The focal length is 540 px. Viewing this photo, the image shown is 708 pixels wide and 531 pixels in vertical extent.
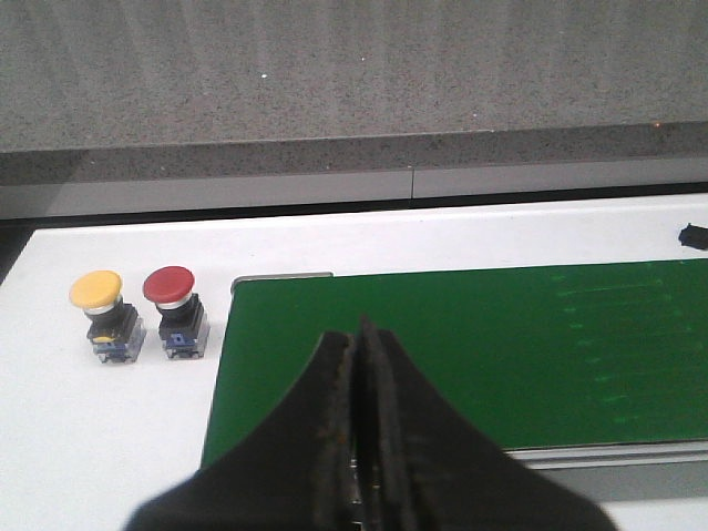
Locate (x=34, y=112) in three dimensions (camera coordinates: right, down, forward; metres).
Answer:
(-0.348, -0.167, 0.592)

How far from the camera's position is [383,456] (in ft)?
0.262

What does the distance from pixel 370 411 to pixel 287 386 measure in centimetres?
26.5

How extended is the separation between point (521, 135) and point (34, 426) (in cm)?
49.0

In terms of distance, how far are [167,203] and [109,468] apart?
29.1cm

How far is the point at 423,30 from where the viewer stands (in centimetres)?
72.9

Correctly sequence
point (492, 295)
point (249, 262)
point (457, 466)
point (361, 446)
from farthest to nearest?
1. point (249, 262)
2. point (492, 295)
3. point (361, 446)
4. point (457, 466)

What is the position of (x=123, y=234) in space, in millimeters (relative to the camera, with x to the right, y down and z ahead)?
(-248, -34, 587)

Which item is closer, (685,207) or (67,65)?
(685,207)

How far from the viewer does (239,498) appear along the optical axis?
60mm

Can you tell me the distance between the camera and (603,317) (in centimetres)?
38.8

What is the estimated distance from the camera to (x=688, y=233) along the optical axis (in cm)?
53.7

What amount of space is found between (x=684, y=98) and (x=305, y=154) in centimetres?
39.9

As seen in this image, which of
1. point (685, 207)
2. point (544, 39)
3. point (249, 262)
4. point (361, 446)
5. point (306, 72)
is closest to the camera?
point (361, 446)

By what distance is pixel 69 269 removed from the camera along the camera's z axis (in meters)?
0.549

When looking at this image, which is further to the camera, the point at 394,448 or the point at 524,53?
the point at 524,53

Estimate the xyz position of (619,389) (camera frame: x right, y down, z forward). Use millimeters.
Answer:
(166, 77, 345)

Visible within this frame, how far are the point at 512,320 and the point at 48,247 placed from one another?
476 mm

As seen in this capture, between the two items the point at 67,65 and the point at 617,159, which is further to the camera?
the point at 67,65

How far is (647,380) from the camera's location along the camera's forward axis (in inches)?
13.75

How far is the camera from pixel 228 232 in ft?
1.916

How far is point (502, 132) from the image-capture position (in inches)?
20.88

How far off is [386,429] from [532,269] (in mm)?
368
